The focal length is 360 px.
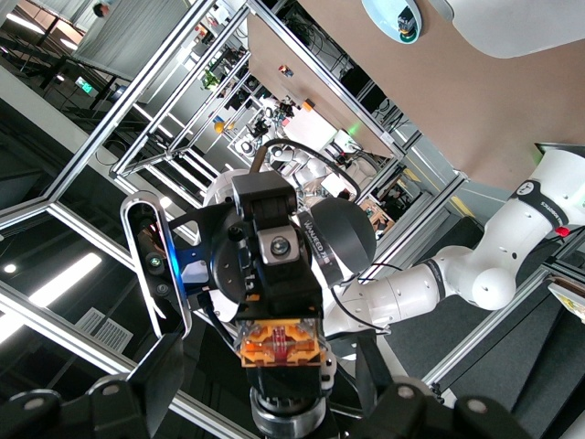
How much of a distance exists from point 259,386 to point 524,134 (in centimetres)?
91.1

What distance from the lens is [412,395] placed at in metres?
0.107

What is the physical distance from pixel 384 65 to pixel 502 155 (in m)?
0.462

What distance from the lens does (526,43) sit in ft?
1.318

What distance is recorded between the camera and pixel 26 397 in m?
0.104

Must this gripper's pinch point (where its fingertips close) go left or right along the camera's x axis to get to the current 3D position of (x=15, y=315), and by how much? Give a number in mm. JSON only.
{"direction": "left", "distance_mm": 665}

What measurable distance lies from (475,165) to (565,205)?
0.554m

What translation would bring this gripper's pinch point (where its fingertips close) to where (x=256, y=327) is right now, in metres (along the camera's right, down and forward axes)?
(-0.016, 0.015, 0.082)

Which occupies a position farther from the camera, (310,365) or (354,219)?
(354,219)

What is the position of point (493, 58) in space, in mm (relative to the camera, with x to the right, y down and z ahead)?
(407, -332, 718)

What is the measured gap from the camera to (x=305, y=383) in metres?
0.250

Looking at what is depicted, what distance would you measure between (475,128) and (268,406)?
3.389ft

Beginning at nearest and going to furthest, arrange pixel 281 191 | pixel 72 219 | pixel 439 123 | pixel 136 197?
1. pixel 281 191
2. pixel 136 197
3. pixel 439 123
4. pixel 72 219

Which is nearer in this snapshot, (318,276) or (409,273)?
(318,276)

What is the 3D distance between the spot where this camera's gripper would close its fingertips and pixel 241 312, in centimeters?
9.5

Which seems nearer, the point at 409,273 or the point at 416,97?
the point at 409,273

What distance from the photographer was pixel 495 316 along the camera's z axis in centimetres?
167.4

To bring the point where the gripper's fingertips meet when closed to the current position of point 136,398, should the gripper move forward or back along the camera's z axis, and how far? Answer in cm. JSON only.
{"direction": "back", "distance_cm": 5.2}

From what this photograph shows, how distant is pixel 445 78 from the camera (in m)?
0.921

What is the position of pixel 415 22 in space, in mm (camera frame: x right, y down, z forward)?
(274, -452, 798)

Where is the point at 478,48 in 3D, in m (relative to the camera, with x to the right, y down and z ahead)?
(0.245, -0.231, 0.468)

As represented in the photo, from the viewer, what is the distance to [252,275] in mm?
279

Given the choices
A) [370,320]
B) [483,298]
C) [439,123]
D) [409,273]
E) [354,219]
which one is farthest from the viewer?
[439,123]

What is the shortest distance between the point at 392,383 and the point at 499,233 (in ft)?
2.596

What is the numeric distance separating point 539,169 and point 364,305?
1.674 ft

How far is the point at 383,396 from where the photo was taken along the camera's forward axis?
10.7 centimetres

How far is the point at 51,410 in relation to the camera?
0.330 feet
